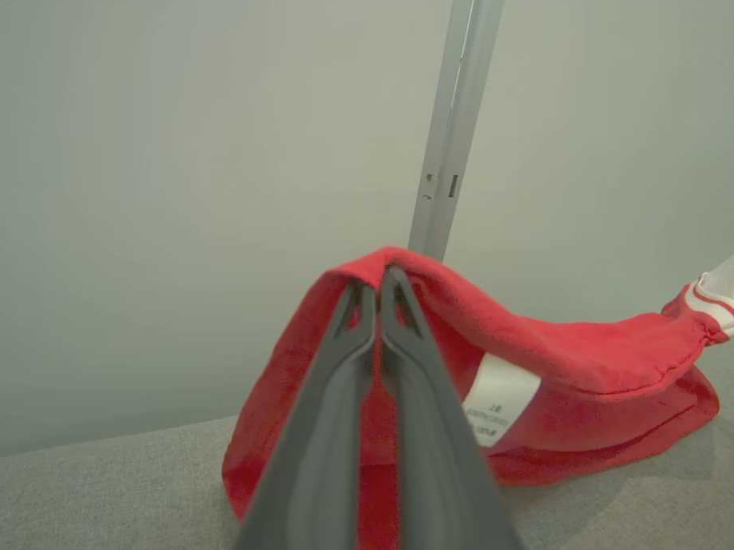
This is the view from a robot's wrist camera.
- For this image, determine the depth of the surface at (x=433, y=215).
[A] 205 centimeters
[B] 60 centimeters
[C] 380 centimeters
[D] 111 centimeters
- [B] 60 centimeters
- For this image, determine the depth of the metal post at (x=453, y=120).
[A] 38 centimeters
[B] 54 centimeters
- [B] 54 centimeters
- For this image, determine the depth of the surface at (x=307, y=47).
[A] 94 centimeters
[B] 44 centimeters
- [B] 44 centimeters
- For this image, determine the depth of the surface at (x=50, y=381).
[A] 67 centimeters
[B] 95 centimeters
[C] 34 centimeters
[D] 48 centimeters
- [D] 48 centimeters
- For this image, determine the depth of the surface at (x=468, y=54).
[A] 51 centimeters
[B] 143 centimeters
[C] 86 centimeters
- [A] 51 centimeters
